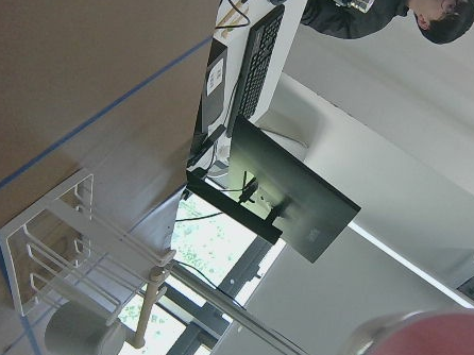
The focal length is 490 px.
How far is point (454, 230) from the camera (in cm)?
251.2
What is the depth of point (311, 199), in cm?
105.9
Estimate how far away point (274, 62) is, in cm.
153.4
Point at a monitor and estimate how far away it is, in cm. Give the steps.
Pixel: (290, 196)
Edges: (231, 153), (336, 235)
Apparent size = sqrt((336 - 231)^2 + (235 - 153)^2) = 133 px
Physical size ≈ 30.8 cm
Depth = focal length * physical size / apparent size = 490 * 30.8 / 133 = 113.5 cm
